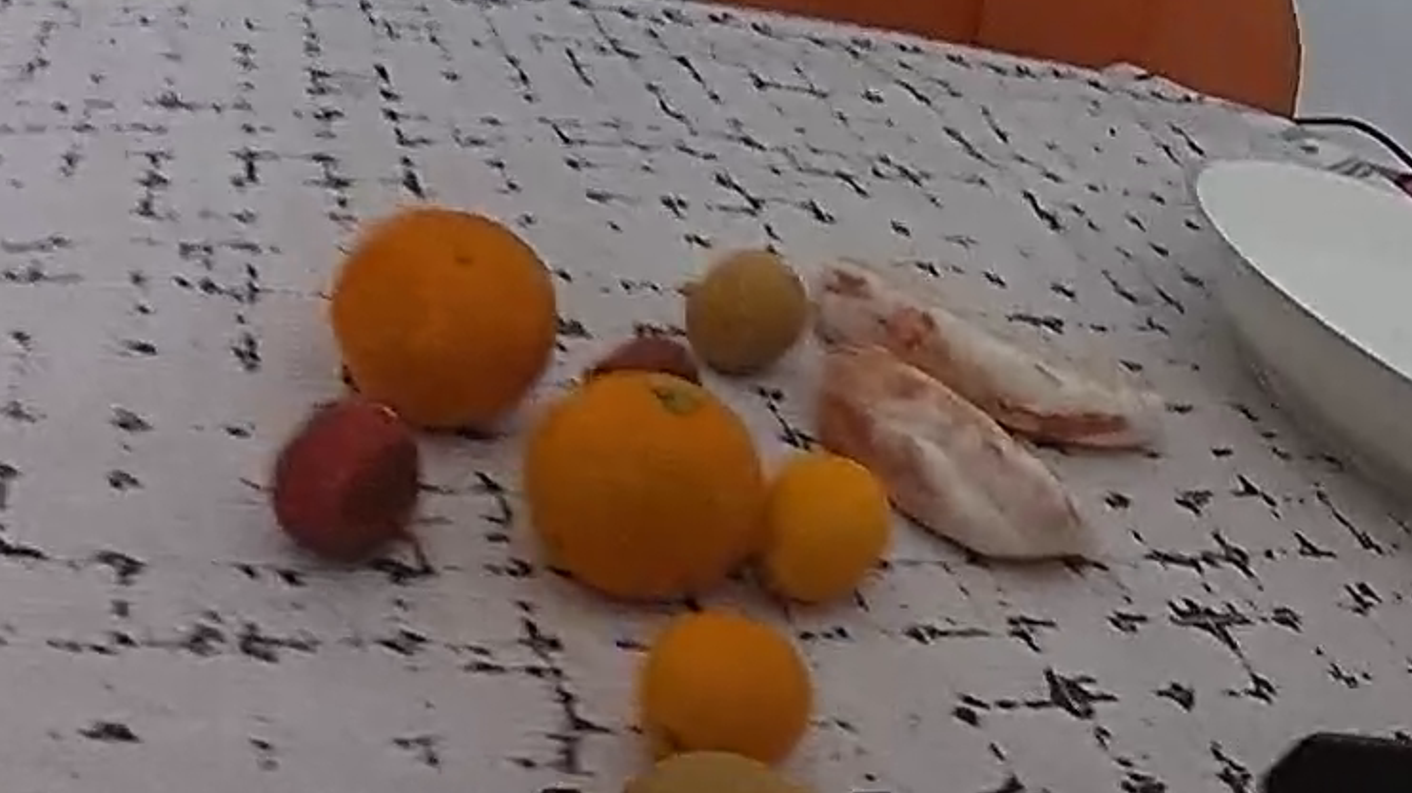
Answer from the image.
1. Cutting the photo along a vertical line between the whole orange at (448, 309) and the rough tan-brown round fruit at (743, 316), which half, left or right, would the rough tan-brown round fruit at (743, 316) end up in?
right
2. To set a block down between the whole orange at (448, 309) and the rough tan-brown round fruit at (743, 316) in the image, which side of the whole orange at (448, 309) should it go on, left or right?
right
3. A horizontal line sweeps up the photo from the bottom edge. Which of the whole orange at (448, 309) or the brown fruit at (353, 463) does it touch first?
the brown fruit
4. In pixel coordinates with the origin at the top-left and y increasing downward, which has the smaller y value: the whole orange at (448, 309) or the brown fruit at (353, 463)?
the whole orange
